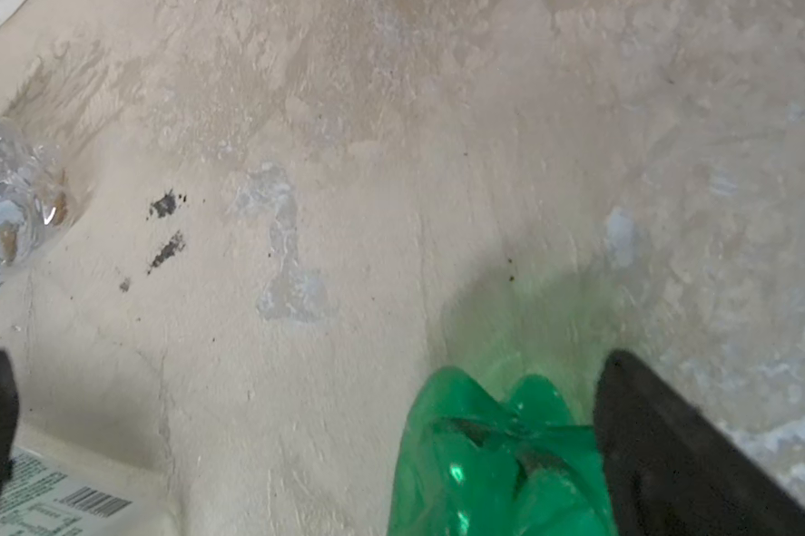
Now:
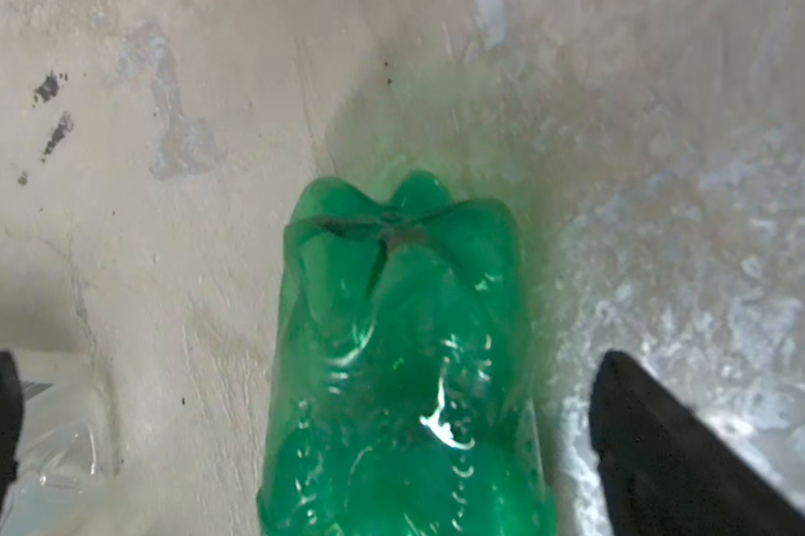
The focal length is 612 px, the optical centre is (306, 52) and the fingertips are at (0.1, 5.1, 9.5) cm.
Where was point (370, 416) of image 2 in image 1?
out of view
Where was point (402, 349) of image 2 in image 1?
out of view
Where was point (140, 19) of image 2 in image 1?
[267, 162]
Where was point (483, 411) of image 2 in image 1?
out of view
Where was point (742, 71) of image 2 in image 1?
out of view
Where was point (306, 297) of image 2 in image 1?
[451, 503]
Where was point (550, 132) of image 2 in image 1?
[671, 365]
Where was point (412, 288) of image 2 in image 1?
[554, 520]
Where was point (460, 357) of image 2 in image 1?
out of view
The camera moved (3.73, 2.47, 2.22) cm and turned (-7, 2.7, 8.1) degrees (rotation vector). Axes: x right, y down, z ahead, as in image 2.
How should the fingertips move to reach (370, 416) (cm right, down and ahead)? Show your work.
Match in image 1: out of view, so can't triangulate
Estimated depth ~ 13.6 cm
Right of the camera ~ 1.4 cm
Down from the camera ~ 7.6 cm
From the fingertips = (right, down, depth) - fingertips = (1.4, 7.6, 13.6) - (0.1, 5.1, 9.5) = (1.3, 2.5, 4.1) cm
Would closing now pinch that exact spot? no
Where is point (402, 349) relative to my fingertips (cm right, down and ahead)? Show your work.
Match in image 1: out of view, so can't triangulate
Estimated depth ~ 13.0 cm
Right of the camera ~ 2.0 cm
Down from the camera ~ 5.9 cm
From the fingertips = (right, down, depth) - fingertips = (2.0, 5.9, 13.0) - (0.1, 5.1, 9.5) = (1.9, 0.8, 3.5) cm
Would closing now pinch that exact spot? no
